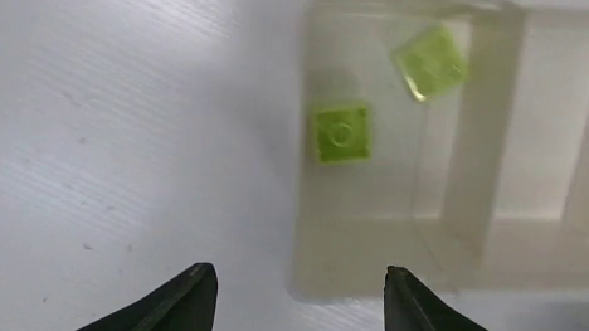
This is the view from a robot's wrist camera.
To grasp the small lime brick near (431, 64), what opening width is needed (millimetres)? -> Around 33mm, I'd say.
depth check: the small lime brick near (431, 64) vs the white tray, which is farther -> The more distant is the white tray.
